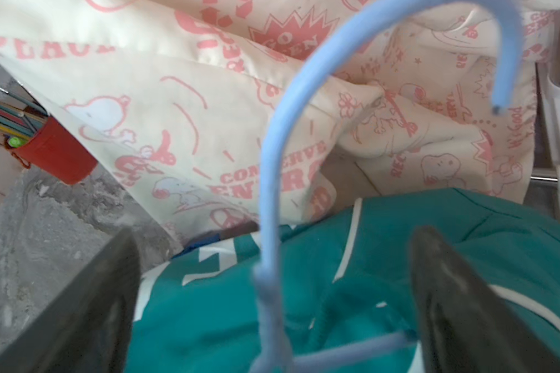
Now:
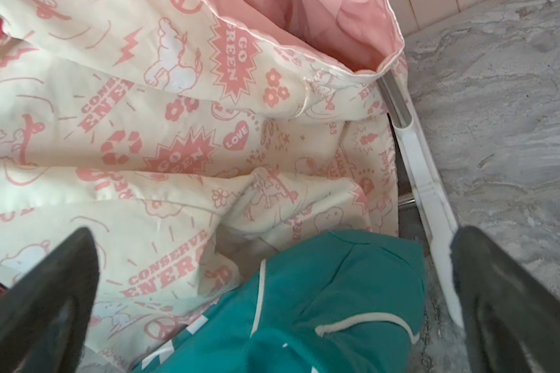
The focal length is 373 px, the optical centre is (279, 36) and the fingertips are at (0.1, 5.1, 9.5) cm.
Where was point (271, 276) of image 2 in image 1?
[370, 216]
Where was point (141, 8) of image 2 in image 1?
out of view
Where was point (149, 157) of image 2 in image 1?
[256, 28]
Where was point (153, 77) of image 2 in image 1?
out of view
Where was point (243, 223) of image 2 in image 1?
[349, 143]
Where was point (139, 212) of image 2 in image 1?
[249, 94]
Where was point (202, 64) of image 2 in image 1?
out of view
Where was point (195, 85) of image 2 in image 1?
out of view
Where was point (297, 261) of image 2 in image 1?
[411, 210]
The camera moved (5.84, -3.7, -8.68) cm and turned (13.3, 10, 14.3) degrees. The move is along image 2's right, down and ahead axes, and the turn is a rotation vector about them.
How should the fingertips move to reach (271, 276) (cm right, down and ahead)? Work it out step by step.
In image 1: (370, 216)
Lens distortion: small
Corrected for the turn = (370, 216) rotated by (-13.3, -10, -14.3) degrees = (369, 302)
Disparity in x = 369 − 271 = 98 px
Pixels from centre = 369 − 279 = 90 px
Depth = (focal length × move right − pixels from centre × move ahead) ÷ disparity = (373 × 5.84 − 90 × (-8.68)) ÷ 98 = (2178.32 − (-781.2)) ÷ 98 = 2959.52 ÷ 98 = 30.2 cm
Right of the camera ≈ -0.6 cm
Down from the camera ≈ 18.1 cm
Offset = (right, down, depth) − fingertips = (-0.6, 18.1, 30.2) − (0.1, 5.1, 9.5) = (-0.7, 13.0, 20.7) cm
Between the fingers? no
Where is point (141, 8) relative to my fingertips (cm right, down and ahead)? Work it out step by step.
In image 1: out of view, so can't triangulate
Depth by eye ≈ 24.8 cm
Right of the camera = (x − centre x) × depth ÷ focal length = (141 − 279) × 24.8 ÷ 373 = -9.2 cm
Down from the camera = (y − centre y) × depth ÷ focal length = (8 − 36) × 24.8 ÷ 373 = -1.9 cm
Offset = (right, down, depth) − fingertips = (-9.2, -1.9, 24.8) − (0.1, 5.1, 9.5) = (-9.3, -7.0, 15.3) cm
Between the fingers? no
